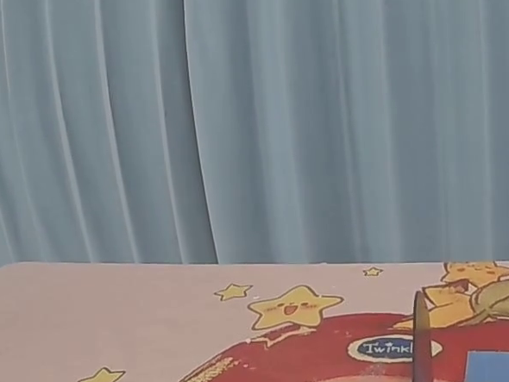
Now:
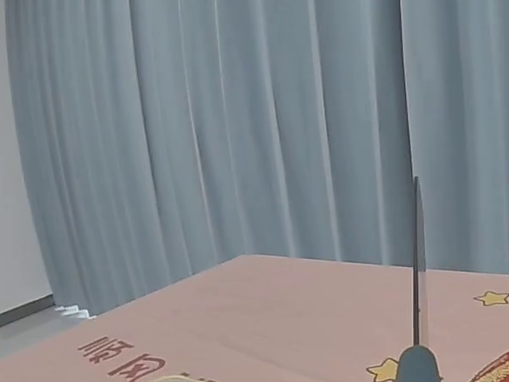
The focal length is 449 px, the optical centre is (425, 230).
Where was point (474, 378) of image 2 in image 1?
out of view
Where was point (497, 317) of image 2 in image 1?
[229, 313]
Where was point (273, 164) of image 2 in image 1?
[62, 160]
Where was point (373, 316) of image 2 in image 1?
[105, 322]
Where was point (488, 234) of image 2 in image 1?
[283, 221]
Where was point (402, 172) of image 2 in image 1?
[191, 161]
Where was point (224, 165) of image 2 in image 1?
[15, 164]
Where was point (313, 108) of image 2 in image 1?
[99, 96]
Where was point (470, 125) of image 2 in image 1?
[258, 108]
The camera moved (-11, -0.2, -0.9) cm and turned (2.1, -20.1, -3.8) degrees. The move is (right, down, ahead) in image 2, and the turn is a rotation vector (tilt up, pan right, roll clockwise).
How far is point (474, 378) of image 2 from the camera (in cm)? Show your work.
In image 1: out of view, so can't triangulate
Depth ≈ 32.5 cm
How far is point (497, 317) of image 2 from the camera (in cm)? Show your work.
In image 1: (229, 313)
Lens distortion: too large to triangulate
Depth ≈ 42.1 cm
